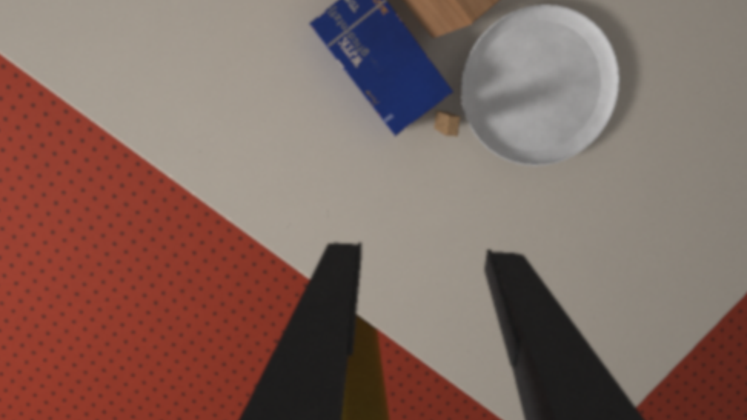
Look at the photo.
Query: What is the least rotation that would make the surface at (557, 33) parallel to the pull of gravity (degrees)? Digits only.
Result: 90
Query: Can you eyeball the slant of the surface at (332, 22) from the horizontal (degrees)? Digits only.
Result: 0
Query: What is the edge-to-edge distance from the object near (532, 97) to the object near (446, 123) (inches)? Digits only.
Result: 0.5
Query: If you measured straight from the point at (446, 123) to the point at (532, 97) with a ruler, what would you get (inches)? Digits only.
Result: 3.9
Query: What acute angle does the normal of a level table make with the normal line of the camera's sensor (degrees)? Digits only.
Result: 16
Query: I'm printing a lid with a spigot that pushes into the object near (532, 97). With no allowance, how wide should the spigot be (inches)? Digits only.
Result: 5.3
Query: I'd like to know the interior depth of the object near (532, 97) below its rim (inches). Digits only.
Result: 0.3
